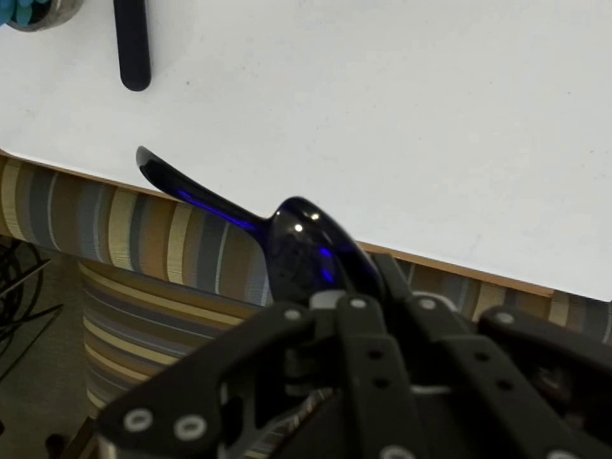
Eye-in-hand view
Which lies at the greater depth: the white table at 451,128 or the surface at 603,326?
surface at 603,326
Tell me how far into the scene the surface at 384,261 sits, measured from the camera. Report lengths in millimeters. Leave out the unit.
159
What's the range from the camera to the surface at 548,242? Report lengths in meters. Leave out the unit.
0.403
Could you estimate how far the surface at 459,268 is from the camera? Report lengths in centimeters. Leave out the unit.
44.1
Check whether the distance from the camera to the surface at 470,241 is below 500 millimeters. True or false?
True
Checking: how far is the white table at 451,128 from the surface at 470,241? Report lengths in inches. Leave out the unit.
4.0
